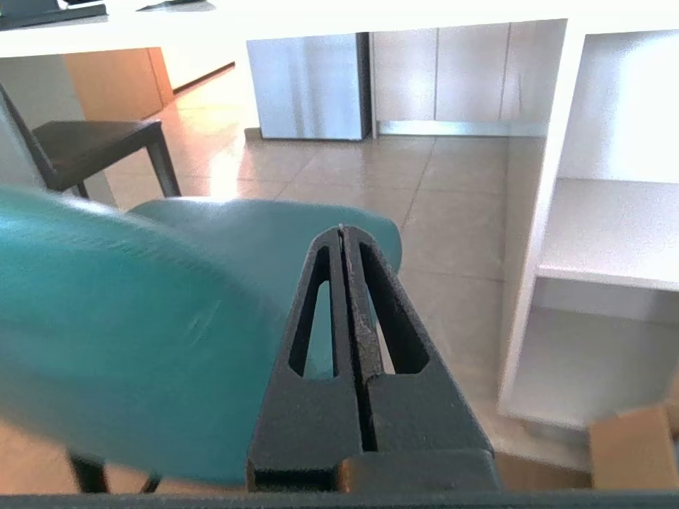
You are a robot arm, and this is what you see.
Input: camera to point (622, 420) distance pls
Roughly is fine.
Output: 85 cm
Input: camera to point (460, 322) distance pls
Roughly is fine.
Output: 130 cm
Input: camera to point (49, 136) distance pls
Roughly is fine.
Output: 109 cm
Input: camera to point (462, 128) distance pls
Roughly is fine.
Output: 238 cm
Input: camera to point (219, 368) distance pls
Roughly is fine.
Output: 25 cm
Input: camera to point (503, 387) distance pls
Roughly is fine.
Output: 94 cm
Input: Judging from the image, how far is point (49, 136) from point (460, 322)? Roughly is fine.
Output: 119 cm
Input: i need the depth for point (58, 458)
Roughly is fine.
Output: 100 cm
